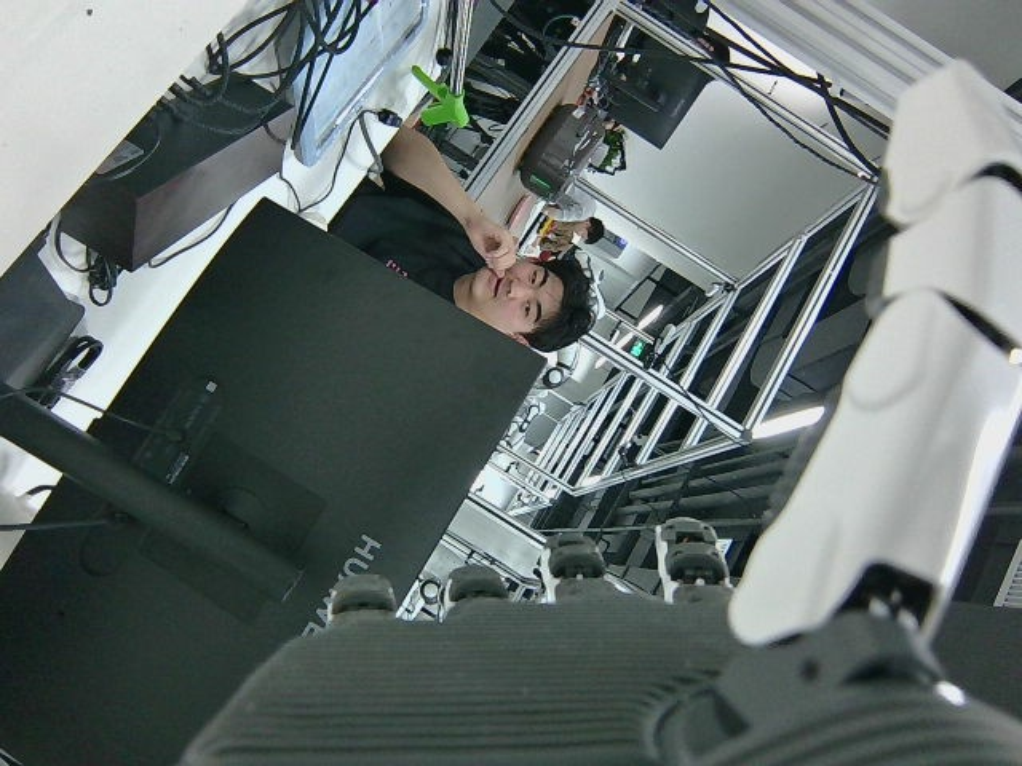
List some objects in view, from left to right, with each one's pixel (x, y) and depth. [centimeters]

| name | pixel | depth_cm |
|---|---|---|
| black cable | [102, 273] | 69.0 |
| black box | [186, 173] | 61.4 |
| black computer monitor | [315, 399] | 65.1 |

